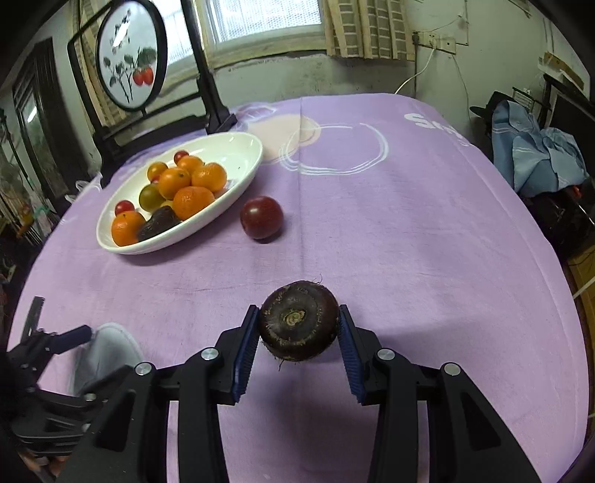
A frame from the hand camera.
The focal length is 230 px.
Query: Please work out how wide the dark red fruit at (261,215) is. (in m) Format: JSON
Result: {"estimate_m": 0.036}
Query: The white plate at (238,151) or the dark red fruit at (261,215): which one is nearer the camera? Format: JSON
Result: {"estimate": "dark red fruit"}
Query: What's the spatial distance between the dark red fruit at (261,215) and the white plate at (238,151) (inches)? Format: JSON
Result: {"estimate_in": 7.0}
